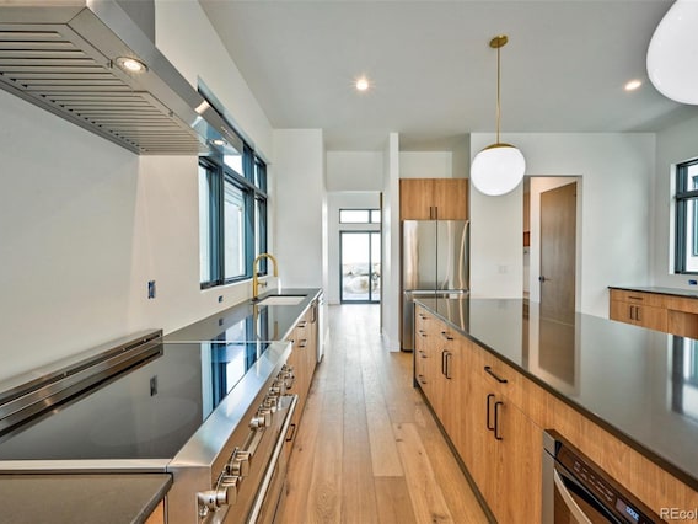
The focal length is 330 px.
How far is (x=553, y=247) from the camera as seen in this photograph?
5.45 meters

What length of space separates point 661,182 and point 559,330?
15.5ft

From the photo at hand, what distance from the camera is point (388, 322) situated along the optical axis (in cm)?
497

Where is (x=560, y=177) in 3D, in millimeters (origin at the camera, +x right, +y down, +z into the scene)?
(3232, -1285, 5011)

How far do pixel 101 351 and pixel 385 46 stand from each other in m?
2.88

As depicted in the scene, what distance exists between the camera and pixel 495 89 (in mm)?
3477

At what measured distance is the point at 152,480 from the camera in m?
0.60

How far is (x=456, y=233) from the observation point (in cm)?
480

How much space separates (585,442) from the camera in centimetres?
90

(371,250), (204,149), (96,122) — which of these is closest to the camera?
(96,122)

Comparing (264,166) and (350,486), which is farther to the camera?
(264,166)

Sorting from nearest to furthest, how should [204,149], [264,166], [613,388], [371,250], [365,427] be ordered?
[613,388], [204,149], [365,427], [264,166], [371,250]

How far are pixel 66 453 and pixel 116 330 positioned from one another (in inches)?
34.0

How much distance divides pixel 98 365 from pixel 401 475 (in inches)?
68.9

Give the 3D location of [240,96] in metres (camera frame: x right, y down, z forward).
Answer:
(-1.04, -1.57, 3.09)

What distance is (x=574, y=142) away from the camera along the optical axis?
15.8ft

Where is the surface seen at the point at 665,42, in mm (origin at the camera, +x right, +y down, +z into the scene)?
(1112, -771, 1157)

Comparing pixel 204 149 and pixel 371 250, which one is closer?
pixel 204 149

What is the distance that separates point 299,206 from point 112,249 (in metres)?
3.29

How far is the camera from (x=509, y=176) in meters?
2.37

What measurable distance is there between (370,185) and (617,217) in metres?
3.73

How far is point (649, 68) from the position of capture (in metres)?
1.23

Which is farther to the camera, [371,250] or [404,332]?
[371,250]
